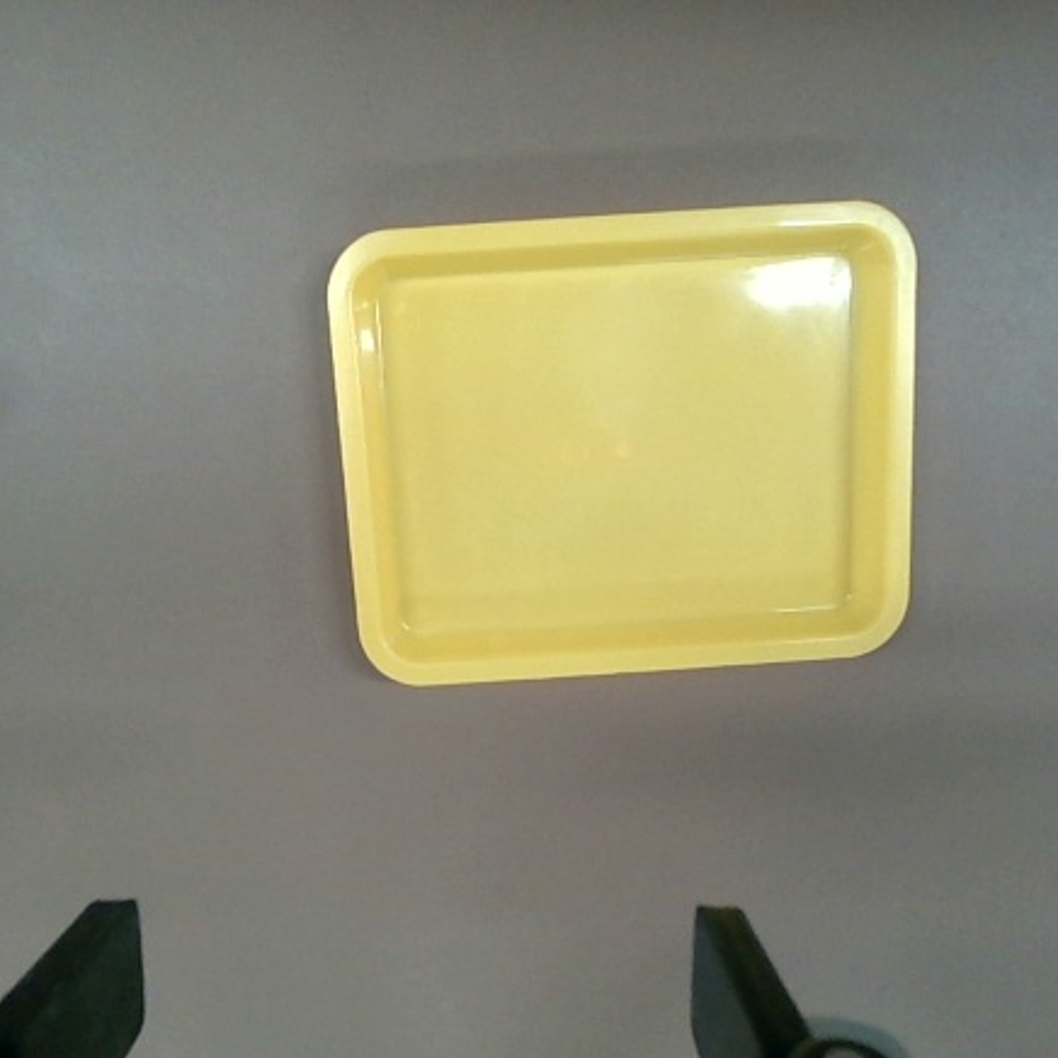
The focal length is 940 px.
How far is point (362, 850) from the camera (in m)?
0.62
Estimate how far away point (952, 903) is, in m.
0.63
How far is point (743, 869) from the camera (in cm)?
62.5
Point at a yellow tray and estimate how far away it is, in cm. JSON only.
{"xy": [629, 435], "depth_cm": 57.0}
